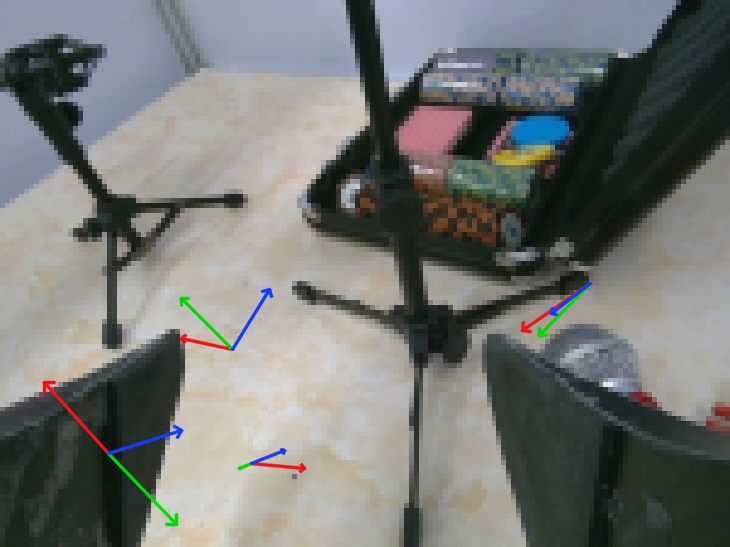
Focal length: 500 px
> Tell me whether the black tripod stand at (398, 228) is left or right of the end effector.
The side of the gripper that the black tripod stand at (398, 228) is on is the right.
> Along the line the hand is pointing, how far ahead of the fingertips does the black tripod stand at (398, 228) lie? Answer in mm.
In the pointing direction, the distance still to close between the jaws and the black tripod stand at (398, 228) is 81mm.
